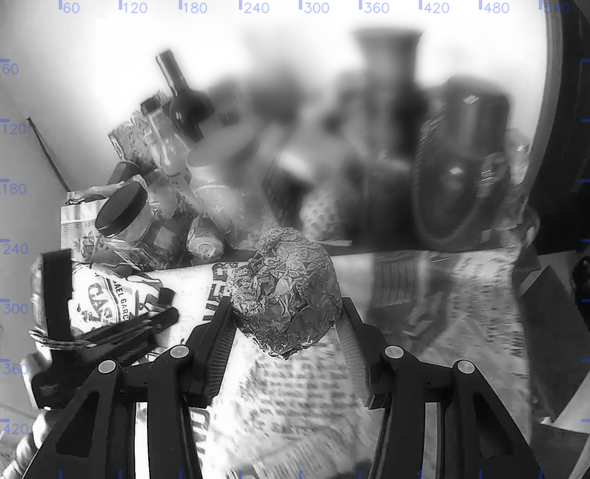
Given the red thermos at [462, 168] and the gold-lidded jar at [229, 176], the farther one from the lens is the gold-lidded jar.
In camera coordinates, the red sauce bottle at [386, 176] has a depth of 27 centimetres.
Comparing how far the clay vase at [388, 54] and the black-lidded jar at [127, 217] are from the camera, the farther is the black-lidded jar.
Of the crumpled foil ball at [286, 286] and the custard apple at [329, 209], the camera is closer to the crumpled foil ball.
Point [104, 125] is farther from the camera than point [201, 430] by 29 centimetres.
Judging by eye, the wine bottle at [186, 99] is 32 centimetres from the camera.
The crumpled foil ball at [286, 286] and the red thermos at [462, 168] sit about 19 centimetres from each other.
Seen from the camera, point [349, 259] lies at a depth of 31 centimetres.
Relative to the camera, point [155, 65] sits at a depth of 40 centimetres.
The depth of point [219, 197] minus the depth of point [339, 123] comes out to -14 centimetres.
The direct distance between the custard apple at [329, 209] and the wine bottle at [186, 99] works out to 27 centimetres.
